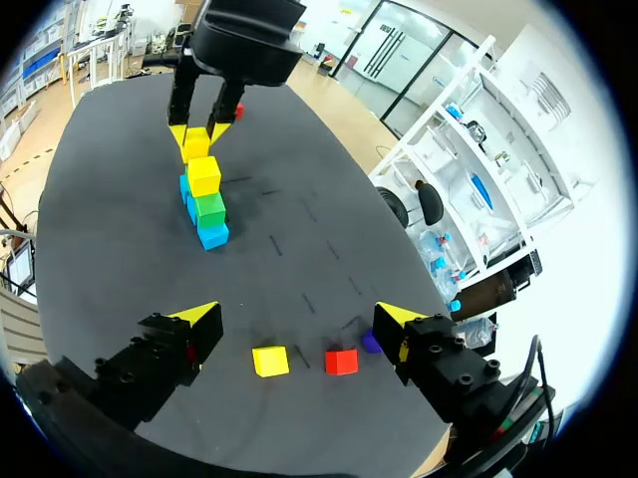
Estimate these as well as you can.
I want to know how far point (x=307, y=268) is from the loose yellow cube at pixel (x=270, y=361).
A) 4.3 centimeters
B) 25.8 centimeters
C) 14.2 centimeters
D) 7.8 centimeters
C

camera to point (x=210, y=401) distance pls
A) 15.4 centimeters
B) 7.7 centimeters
A

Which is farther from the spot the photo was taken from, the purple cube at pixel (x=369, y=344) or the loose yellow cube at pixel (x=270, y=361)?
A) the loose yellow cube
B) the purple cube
B

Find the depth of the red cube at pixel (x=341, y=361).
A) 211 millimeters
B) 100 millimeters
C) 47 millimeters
A

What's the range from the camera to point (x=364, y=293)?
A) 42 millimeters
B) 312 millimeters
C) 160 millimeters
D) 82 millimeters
B

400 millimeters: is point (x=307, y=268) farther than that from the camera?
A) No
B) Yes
A

